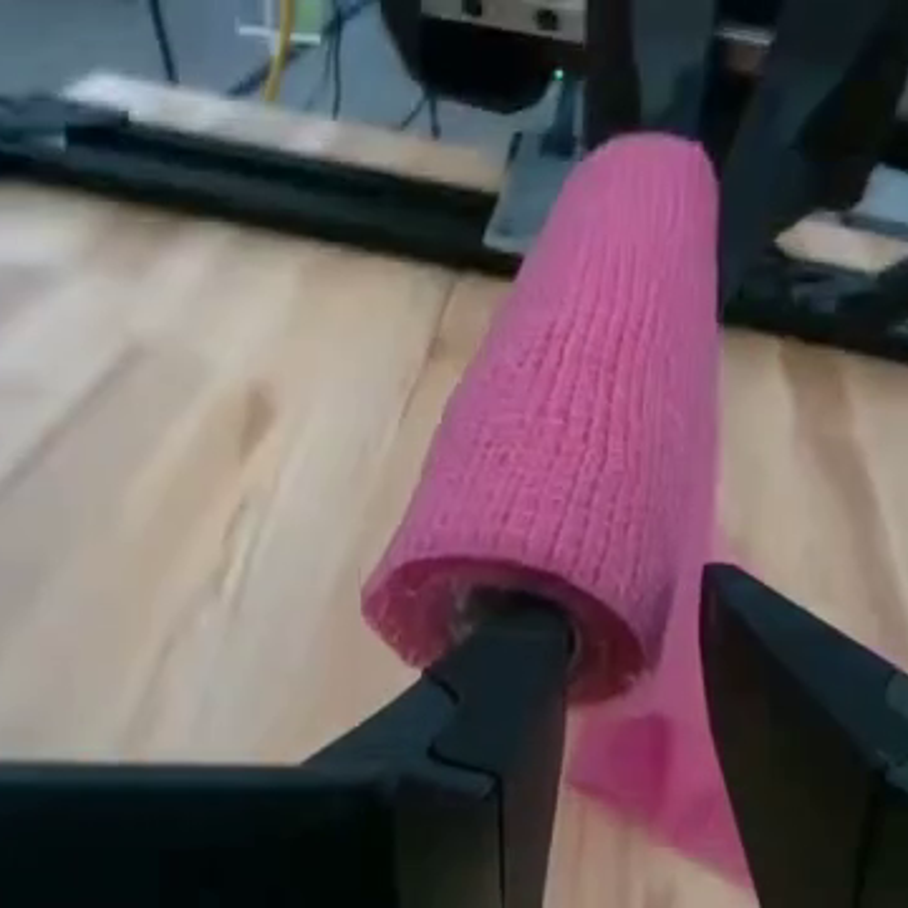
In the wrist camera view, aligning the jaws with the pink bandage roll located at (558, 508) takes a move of 0.011 meters left and 0.019 meters up.
